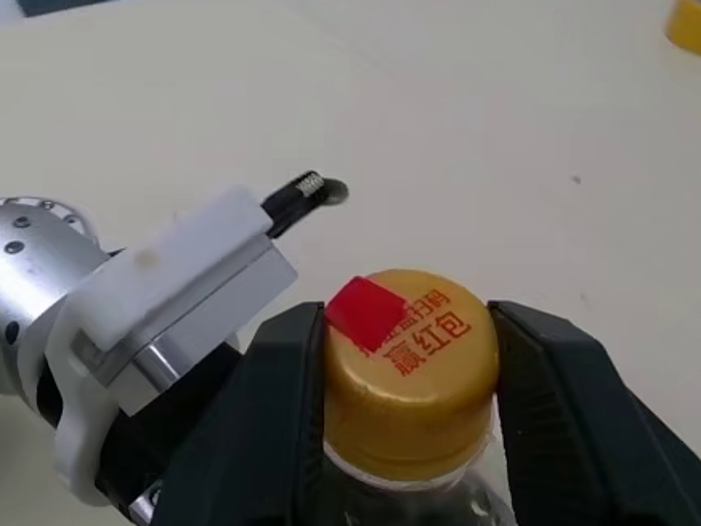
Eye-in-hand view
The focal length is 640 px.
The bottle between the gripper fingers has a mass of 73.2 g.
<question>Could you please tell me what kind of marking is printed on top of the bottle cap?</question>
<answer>Red Chinese characters</answer>
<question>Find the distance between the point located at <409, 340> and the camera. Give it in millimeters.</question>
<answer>94 mm</answer>
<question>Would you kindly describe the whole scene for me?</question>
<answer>A bottle with a golden-yellow cap sits between two dark gripper fingers, and a red patch covers part of the printing on the cap. To the left is a white and silver mechanical part with a black tip. The pale surface behind is mostly bare, with part of a yellow object at the top right and a dark object at the top left corner.</answer>
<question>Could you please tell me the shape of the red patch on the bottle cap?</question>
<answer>The red patch is roughly a four-sided shape, like a slightly uneven square.</answer>
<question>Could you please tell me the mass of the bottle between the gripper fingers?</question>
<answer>73.2 g</answer>
